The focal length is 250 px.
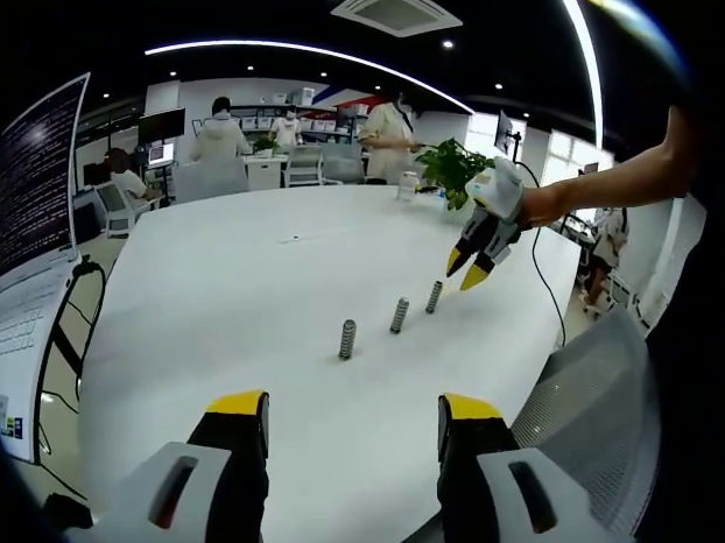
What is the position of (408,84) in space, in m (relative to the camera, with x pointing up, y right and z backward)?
(4.811, 1.188, -4.895)

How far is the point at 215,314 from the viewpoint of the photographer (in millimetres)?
326

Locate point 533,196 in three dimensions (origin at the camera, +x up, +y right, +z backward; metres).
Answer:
(0.114, 0.252, -0.288)

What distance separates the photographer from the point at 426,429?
0.219 meters

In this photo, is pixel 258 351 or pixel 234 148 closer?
pixel 258 351

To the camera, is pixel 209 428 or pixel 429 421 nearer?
pixel 209 428

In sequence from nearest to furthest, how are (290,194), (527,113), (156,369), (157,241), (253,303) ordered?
(156,369)
(253,303)
(157,241)
(290,194)
(527,113)

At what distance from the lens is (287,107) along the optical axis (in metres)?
4.619

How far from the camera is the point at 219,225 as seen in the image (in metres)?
0.636

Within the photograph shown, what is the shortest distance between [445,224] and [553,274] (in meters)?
0.453

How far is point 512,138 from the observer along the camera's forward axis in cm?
195.9

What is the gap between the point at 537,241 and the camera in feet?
3.323

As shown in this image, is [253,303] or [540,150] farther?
[540,150]

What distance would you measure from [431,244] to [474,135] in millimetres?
6361

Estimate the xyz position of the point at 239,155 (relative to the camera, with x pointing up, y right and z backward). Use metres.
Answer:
(1.222, -1.264, -2.127)

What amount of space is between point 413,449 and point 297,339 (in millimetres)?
201

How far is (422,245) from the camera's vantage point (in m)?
0.673

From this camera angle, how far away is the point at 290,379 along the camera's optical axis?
0.842ft

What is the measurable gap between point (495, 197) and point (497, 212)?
2.6 cm

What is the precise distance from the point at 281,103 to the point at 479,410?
247.61 inches

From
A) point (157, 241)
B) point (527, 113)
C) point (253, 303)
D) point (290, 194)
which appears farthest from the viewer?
point (527, 113)

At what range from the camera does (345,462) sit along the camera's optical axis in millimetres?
180

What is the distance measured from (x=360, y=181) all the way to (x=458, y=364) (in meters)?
2.289
